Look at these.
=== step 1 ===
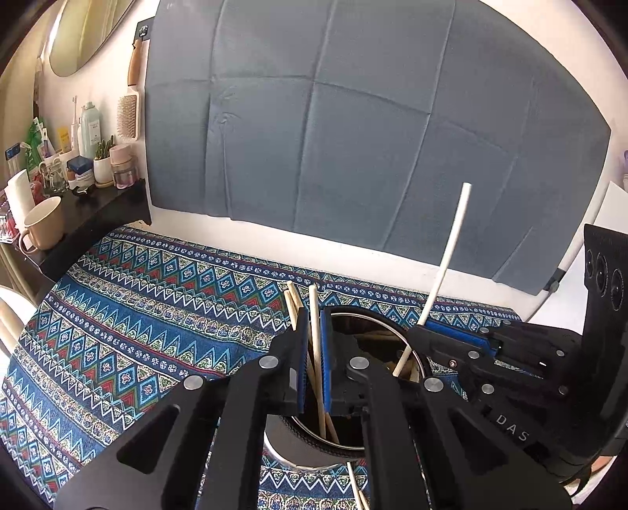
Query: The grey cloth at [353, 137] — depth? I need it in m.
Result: Approximately 0.383 m.
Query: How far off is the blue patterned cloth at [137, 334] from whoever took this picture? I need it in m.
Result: Approximately 0.263 m.
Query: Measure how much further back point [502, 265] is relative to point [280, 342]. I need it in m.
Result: Approximately 0.402 m.
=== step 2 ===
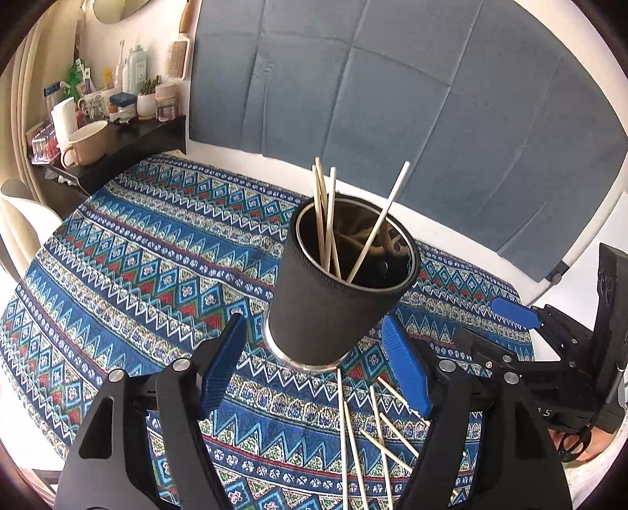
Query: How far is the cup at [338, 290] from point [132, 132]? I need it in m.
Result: Approximately 0.613 m.
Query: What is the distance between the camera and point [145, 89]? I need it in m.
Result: Approximately 0.419 m.
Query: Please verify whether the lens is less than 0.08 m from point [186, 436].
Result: Yep.
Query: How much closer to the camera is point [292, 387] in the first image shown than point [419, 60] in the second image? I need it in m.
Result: 0.239 m.
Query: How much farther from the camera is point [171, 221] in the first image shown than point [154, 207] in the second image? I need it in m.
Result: 0.178 m.
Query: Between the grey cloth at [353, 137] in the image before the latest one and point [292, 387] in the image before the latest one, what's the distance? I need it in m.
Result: Approximately 0.407 m.
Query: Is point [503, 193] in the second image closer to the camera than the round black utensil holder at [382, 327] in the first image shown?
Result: Nope.
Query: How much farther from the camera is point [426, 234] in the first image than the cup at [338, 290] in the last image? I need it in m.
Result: 0.327 m.
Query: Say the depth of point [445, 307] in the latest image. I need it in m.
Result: Approximately 0.376 m.
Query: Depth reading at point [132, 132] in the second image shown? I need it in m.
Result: Approximately 0.409 m.
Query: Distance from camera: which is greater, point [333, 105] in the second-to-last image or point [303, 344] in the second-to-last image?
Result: Point [333, 105] in the second-to-last image.
